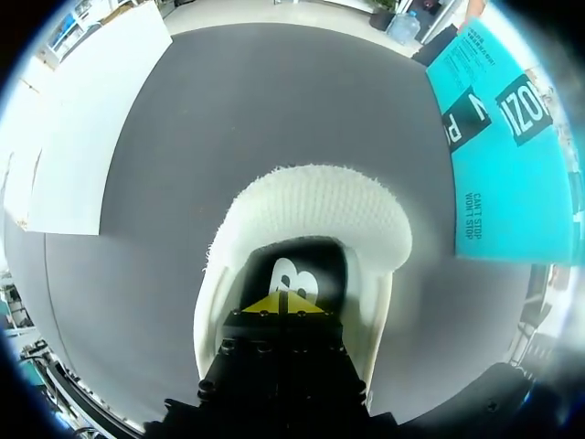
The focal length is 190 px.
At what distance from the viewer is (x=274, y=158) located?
0.480ft

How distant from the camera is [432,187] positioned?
0.153 meters

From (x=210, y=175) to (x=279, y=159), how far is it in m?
0.056

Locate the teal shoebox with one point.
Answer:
[512,147]

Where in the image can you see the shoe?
[311,206]

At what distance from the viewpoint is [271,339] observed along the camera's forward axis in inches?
2.70

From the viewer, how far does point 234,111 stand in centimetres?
14.8

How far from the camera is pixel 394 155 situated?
153mm

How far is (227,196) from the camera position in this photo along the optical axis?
0.143 metres

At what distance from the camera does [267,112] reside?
0.149 m

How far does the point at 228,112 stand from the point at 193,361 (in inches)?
9.13

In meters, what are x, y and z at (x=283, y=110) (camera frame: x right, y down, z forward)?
(-0.002, -0.098, 0.150)

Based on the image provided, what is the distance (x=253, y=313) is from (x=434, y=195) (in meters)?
0.194

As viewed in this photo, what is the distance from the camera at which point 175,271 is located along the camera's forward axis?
136 millimetres

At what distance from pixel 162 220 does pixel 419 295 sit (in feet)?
0.804

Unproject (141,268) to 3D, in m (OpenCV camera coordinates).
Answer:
(-0.131, 0.042, 0.134)
